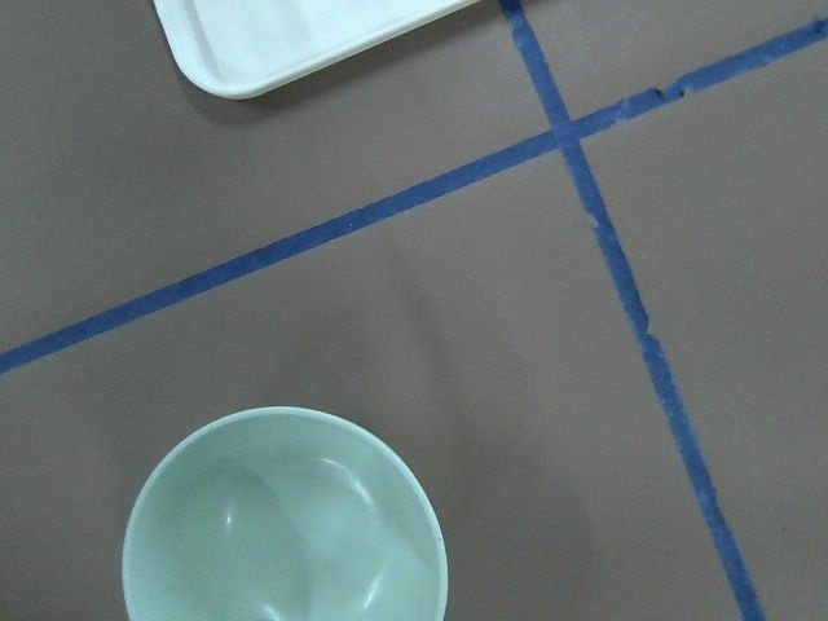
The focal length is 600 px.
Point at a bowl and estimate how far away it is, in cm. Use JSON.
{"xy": [282, 514], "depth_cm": 29.1}
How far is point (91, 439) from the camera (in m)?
0.312
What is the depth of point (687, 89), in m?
0.289
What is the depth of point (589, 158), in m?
0.293
